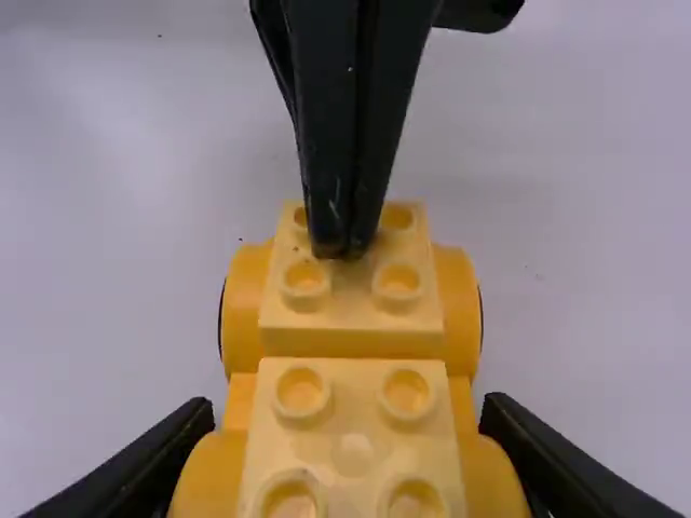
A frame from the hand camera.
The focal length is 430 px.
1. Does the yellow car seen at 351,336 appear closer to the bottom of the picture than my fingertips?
No
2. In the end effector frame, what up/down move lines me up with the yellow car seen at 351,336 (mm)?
Up: 30 millimetres
